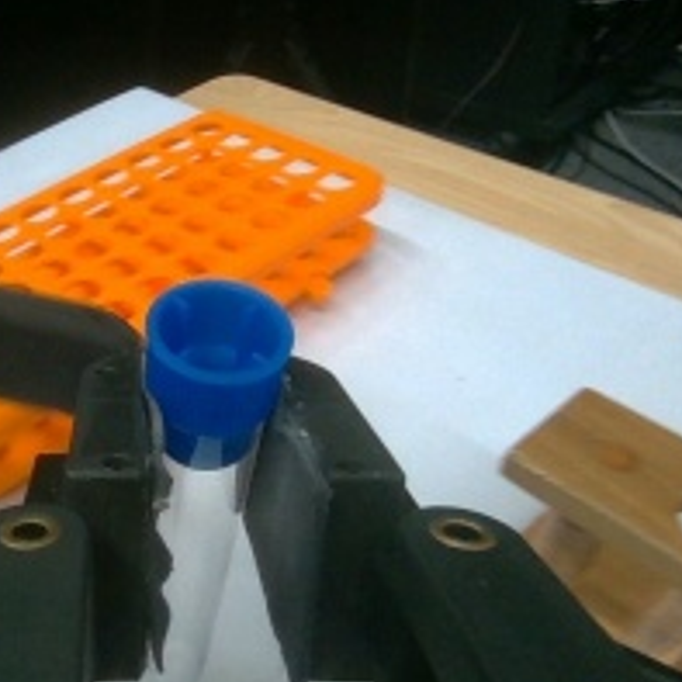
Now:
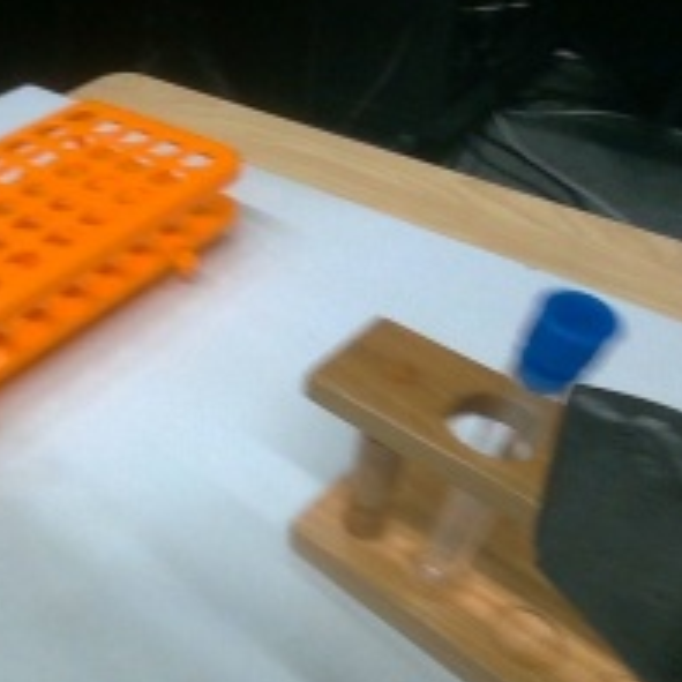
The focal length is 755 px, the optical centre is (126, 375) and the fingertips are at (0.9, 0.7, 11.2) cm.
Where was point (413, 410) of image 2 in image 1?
[637, 503]
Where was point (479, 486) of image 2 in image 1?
out of view
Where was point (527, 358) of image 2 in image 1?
out of view
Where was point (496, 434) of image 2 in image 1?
out of view
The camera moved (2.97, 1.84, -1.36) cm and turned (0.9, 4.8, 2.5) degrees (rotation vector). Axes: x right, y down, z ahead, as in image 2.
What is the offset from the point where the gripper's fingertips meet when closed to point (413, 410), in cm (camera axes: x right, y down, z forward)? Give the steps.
Match in image 1: (637, 503)
Lens distortion: small
Without the rotation = (637, 503) rotated by (-0.9, -4.8, -2.5) degrees = (556, 488)
Disparity in x = 556 - 413 = 143 px
Pixels from centre = 556 - 126 = 430 px
Depth = (focal length * move right - pixels from centre * move ahead) / disparity = (755 * 2.97 - 430 * (-1.36)) / 143 = (2242.35 - (-584.8)) / 143 = 2827.15 / 143 = 19.8 cm
Right of the camera = (x - centre x) * depth / focal length = (413 - 126) * 19.8 / 755 = 7.5 cm
Down from the camera = (y - centre y) * depth / focal length = (410 - 375) * 19.8 / 755 = 0.9 cm
From the fingertips = (right, down, depth) - fingertips = (7.5, 0.9, 19.8) - (0.9, 0.7, 11.2) = (6.6, 0.2, 8.6) cm
If I closed now, would that point be between the fingertips? no
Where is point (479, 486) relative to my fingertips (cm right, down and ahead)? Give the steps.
Match in image 1: out of view, so can't triangulate
Estimated depth ~ 17.8 cm
Right of the camera = (x - centre x) * depth / focal length = (479 - 126) * 17.8 / 755 = 8.3 cm
Down from the camera = (y - centre y) * depth / focal length = (486 - 375) * 17.8 / 755 = 2.6 cm
From the fingertips = (right, down, depth) - fingertips = (8.3, 2.6, 17.8) - (0.9, 0.7, 11.2) = (7.4, 1.9, 6.6) cm
If I closed now, would that point be between the fingertips? no
